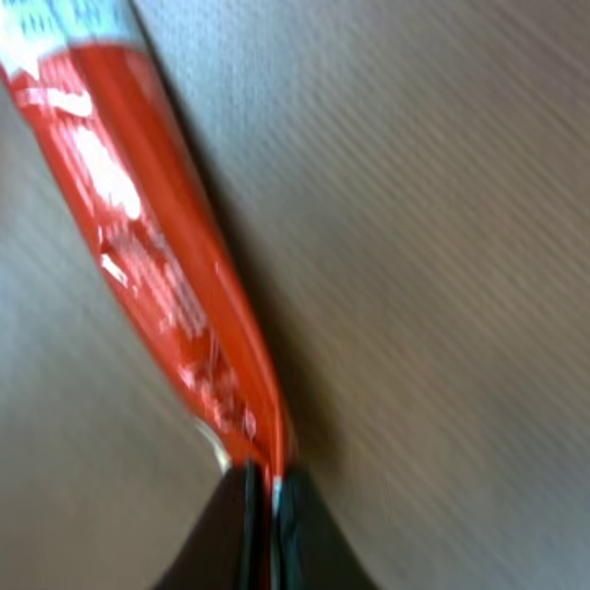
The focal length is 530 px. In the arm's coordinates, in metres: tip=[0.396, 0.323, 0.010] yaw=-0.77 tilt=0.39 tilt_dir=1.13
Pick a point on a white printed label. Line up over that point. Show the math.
White printed label: at (31, 30)
Going straight down, the gripper lands at: (280, 450)
Error right in the image ≈ -0.047 m
Error up in the image ≈ 0.084 m
Image right, in the arm's axes = (cos(yaw), sin(yaw)) = (cos(-0.77), sin(-0.77)) = (0.718, -0.696)
Image up, in the arm's axes = (-sin(yaw), cos(yaw)) = (0.696, 0.718)
Move = error right · image right + error up · image up = -0.047 · (0.718, -0.696) + 0.084 · (0.696, 0.718) = (0.025, 0.093) m
New position = tip + move = (0.396, 0.323) + (0.025, 0.093) = (0.421, 0.416) m
Length of the move = √(0.025² + 0.093²) = 0.096 m
Lined up already (within 0.02 m)? 0.096 ≥ 0.02, so no
